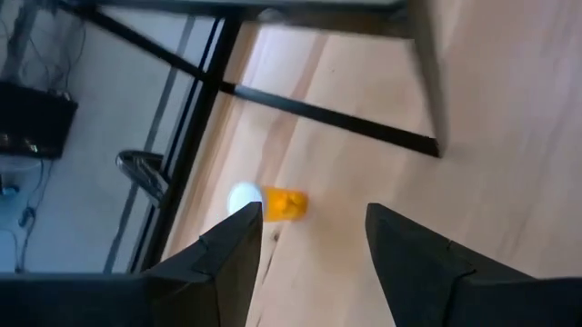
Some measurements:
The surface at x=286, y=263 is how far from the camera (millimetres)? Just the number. 229
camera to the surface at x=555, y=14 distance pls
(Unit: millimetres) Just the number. 166
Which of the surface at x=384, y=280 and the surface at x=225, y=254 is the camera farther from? surface at x=384, y=280
